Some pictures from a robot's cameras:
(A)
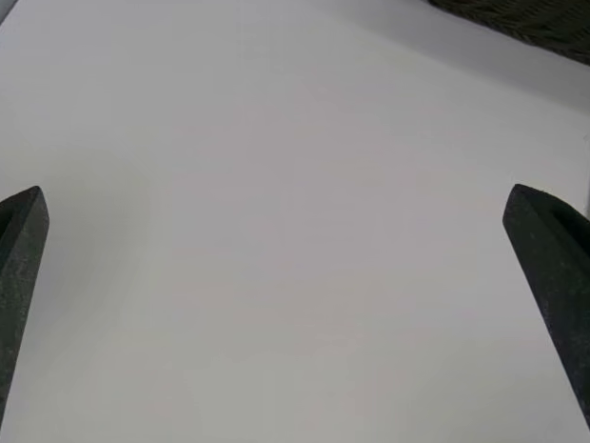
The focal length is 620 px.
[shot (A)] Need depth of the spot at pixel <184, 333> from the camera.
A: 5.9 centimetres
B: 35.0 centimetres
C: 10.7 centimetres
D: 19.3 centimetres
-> B
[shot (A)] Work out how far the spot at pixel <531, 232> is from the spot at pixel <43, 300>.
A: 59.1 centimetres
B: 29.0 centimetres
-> B
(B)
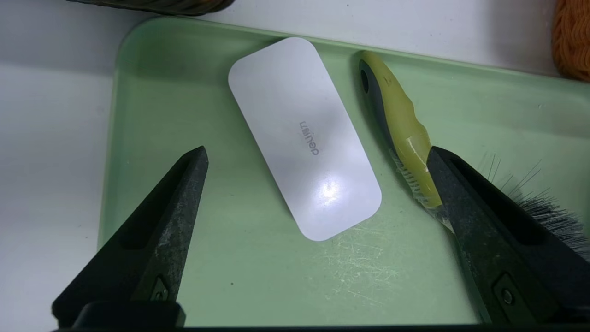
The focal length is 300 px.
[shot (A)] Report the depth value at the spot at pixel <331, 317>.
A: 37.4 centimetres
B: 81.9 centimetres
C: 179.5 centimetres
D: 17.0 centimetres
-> A
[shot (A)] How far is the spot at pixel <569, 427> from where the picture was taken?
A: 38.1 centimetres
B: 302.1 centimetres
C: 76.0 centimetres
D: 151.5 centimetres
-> A
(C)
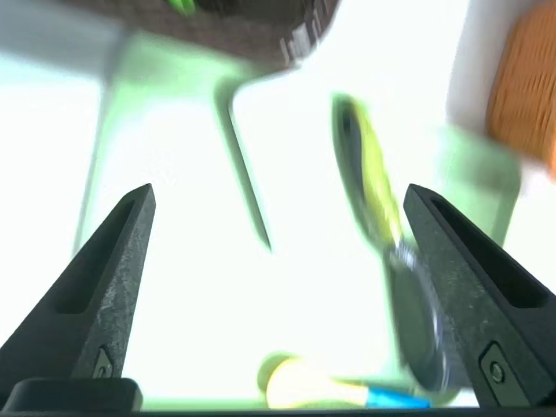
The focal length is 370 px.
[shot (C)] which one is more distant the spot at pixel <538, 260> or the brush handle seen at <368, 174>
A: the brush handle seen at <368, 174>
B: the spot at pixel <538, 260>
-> B
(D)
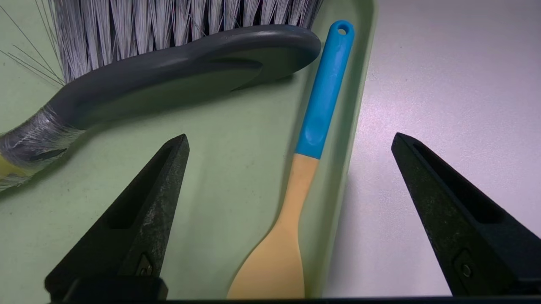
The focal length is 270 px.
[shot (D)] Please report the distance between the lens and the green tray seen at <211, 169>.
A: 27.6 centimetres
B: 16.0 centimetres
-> B
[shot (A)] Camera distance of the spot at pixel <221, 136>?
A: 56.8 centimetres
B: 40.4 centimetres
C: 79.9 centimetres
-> B
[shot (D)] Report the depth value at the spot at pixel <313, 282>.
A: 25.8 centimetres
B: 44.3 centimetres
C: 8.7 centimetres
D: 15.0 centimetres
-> D
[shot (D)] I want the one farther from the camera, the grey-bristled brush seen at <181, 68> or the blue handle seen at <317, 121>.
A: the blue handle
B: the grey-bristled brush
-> A
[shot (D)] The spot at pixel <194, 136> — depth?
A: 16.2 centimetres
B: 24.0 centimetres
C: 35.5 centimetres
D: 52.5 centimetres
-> A
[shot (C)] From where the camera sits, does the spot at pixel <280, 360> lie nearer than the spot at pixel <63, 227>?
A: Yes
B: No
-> B
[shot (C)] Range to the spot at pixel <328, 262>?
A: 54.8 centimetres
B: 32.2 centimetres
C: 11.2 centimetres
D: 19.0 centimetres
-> B
